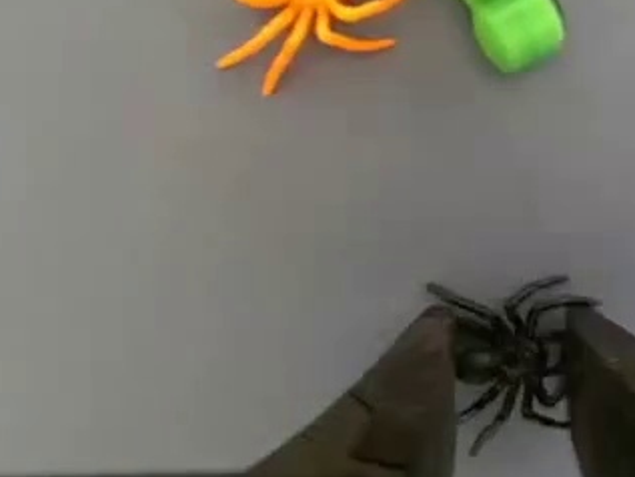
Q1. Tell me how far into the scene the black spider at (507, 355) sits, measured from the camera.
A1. Estimated at 10.3 cm.

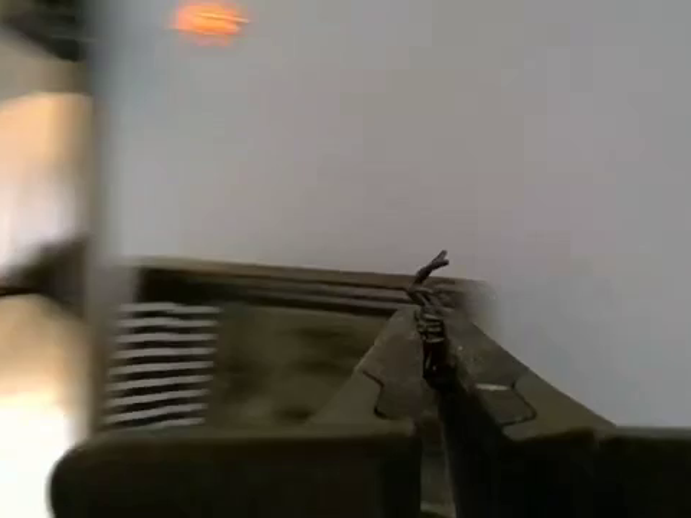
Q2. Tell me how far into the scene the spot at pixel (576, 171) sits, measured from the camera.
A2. Estimated at 20.0 cm.

